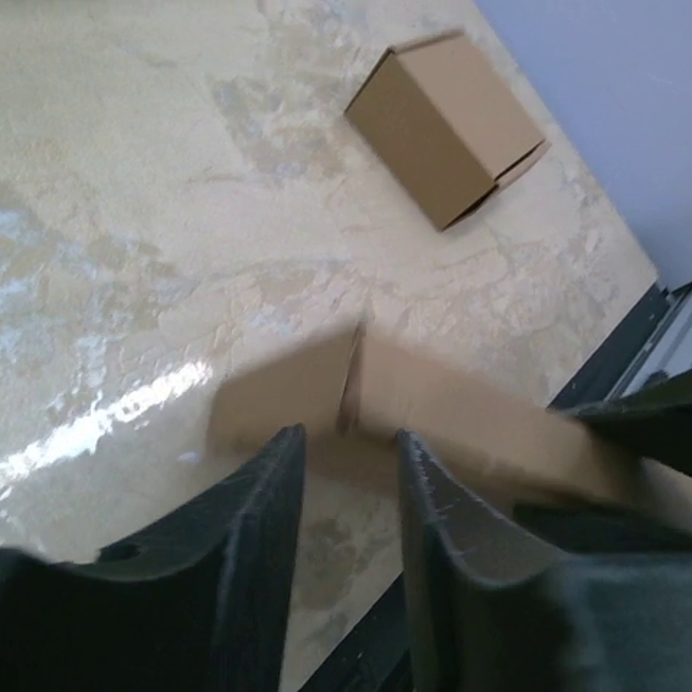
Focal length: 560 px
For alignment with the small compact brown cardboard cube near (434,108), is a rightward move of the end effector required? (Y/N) Y
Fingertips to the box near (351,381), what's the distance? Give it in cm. 1.6 cm
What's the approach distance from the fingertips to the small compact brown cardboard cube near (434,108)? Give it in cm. 27.7 cm
